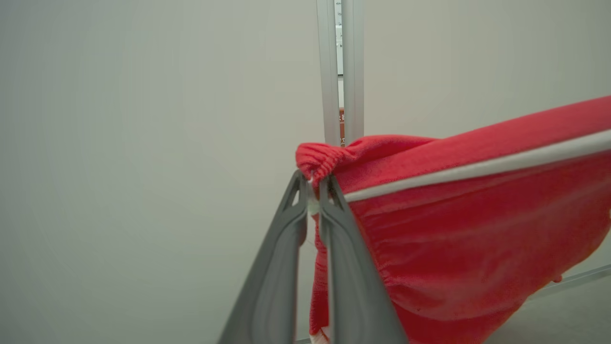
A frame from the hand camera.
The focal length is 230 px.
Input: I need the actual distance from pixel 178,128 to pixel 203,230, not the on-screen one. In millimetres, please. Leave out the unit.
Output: 208
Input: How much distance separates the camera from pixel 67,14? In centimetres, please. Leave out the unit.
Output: 35.7
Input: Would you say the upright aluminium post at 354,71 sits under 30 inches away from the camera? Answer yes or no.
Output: Yes
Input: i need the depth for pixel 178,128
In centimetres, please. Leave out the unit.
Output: 42.1
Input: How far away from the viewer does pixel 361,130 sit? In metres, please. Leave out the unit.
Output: 0.456
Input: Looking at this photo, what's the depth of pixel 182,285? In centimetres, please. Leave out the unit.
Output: 49.5
